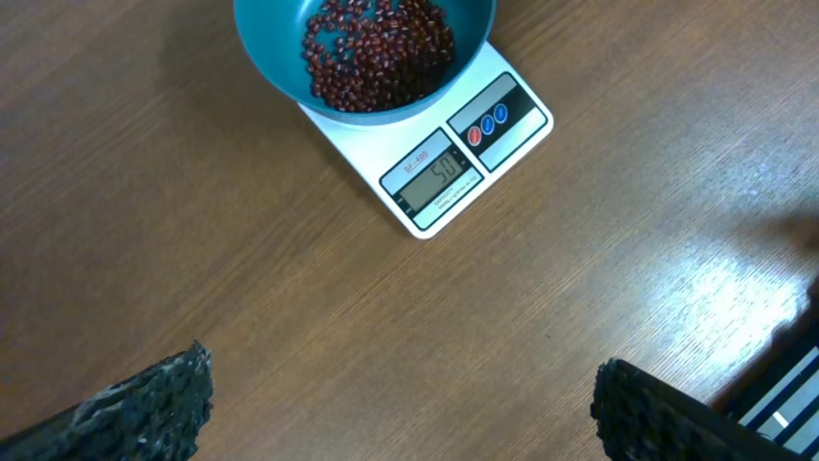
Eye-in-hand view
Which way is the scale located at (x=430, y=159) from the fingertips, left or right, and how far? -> Right 16 millimetres
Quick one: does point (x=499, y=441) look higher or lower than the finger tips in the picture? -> Lower
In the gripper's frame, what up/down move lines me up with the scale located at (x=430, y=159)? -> Down 24 millimetres
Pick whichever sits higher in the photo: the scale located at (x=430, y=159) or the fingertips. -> The scale located at (x=430, y=159)
